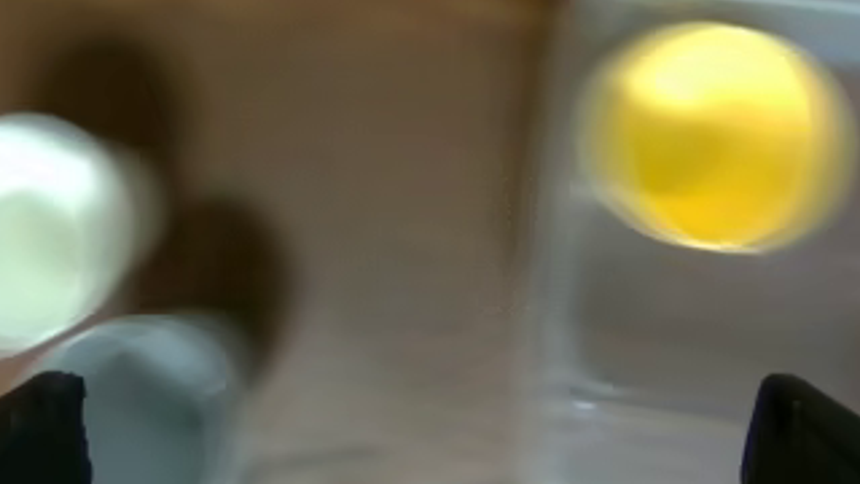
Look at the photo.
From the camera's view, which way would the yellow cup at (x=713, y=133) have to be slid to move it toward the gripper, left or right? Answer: left
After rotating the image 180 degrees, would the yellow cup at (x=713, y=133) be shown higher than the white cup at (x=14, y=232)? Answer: no
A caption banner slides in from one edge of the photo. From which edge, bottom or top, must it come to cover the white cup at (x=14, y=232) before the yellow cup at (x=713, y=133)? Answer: bottom
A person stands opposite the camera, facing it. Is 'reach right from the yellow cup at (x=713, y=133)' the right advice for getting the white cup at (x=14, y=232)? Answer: yes
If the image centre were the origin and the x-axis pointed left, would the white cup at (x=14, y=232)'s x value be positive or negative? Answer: positive
